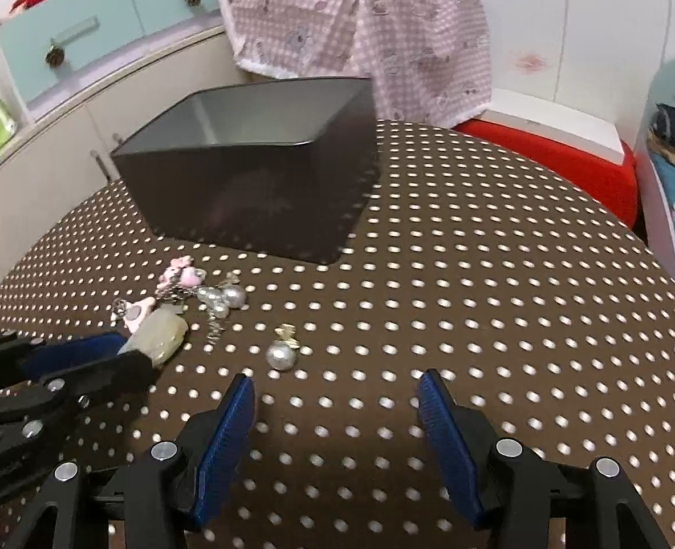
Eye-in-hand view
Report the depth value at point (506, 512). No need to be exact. Close to 5 cm.
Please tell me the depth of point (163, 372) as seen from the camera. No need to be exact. The depth is 15 cm.
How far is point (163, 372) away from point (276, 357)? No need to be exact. Straight line: 6 cm.
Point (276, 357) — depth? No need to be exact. It's roughly 14 cm from the lens.
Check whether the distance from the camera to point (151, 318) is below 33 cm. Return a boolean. true
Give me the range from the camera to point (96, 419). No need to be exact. Maybe 13 cm.
